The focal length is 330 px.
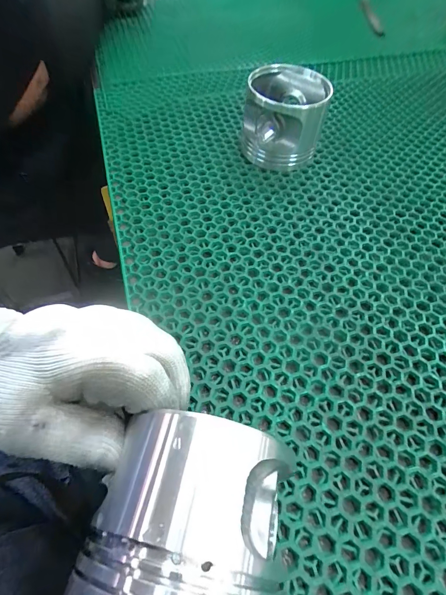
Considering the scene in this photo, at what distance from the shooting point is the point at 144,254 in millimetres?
274

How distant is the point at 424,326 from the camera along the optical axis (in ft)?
0.786

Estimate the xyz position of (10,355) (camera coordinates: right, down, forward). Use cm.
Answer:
(-9.3, 2.6, 14.3)

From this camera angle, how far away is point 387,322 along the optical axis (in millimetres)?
241

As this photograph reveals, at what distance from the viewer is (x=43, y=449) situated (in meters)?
0.142

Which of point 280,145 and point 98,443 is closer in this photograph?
point 98,443

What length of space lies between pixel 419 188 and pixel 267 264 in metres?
0.186

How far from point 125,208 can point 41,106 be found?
264 millimetres

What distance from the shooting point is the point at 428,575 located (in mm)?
164

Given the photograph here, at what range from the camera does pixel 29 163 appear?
20.92 inches

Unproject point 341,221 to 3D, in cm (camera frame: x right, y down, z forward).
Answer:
(10.9, -7.0, 30.2)

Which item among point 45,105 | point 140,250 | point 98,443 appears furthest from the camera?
point 45,105

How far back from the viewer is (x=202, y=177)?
33.0 cm

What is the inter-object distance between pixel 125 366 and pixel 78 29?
599 mm

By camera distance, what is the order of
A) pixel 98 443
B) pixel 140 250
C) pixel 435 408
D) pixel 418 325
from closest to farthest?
pixel 98 443 < pixel 435 408 < pixel 418 325 < pixel 140 250

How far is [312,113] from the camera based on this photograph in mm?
305

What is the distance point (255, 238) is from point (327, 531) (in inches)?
8.23

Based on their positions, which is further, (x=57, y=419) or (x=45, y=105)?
(x=45, y=105)

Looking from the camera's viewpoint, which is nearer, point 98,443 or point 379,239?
point 98,443

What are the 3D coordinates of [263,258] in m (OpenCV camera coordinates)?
(0.034, -0.033, 0.274)

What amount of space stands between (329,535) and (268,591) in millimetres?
73

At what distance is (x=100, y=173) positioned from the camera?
58.6 centimetres

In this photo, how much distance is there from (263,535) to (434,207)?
317mm
